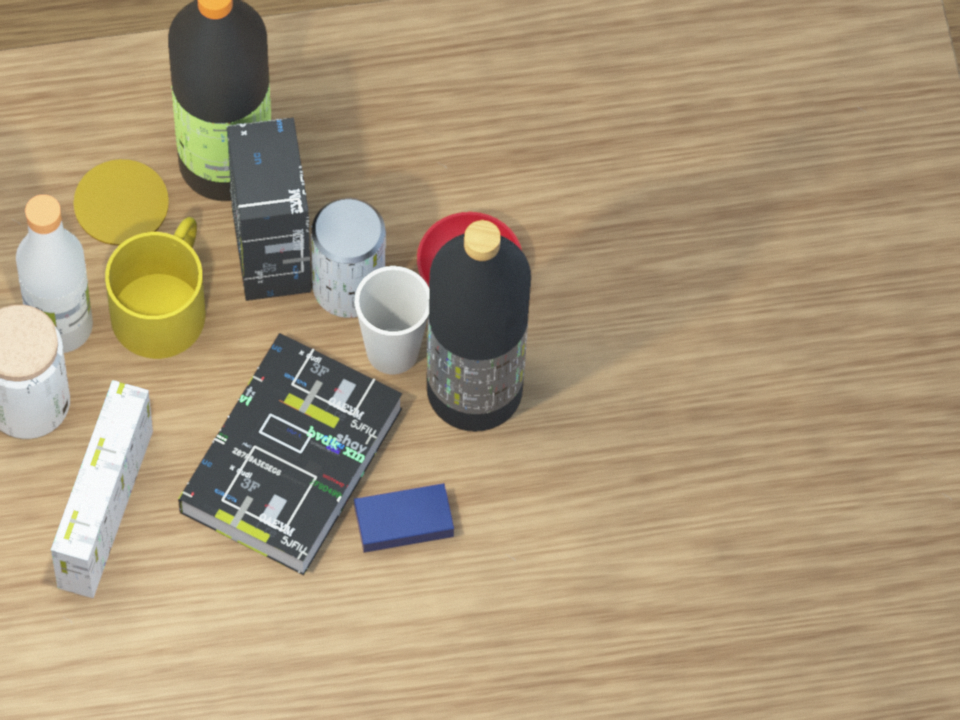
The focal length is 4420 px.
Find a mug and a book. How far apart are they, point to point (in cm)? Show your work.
Mug: pixel (157, 292), depth: about 404.4 cm
Book: pixel (290, 453), depth: about 394.7 cm
Offset in the image plane: about 19.2 cm
Depth offset = 404.4 - 394.7 = 9.7 cm
Total distance = sqrt(offset in the image plane^2 + depth offset^2) = sqrt(19.2^2 + 9.7^2) = 21.5 cm
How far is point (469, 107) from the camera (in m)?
4.14
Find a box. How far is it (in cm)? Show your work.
Pixel: (269, 208)
Opposite edges: (233, 213), (307, 204)
Apparent size = sqrt((307 - 233)^2 + (213 - 204)^2) = 75 px
Physical size: about 6.6 cm
Depth = focal length * physical size / apparent size = 4420 * 6.6 / 75 = 389.0 cm
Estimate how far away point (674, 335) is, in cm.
404.2
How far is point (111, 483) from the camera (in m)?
3.87
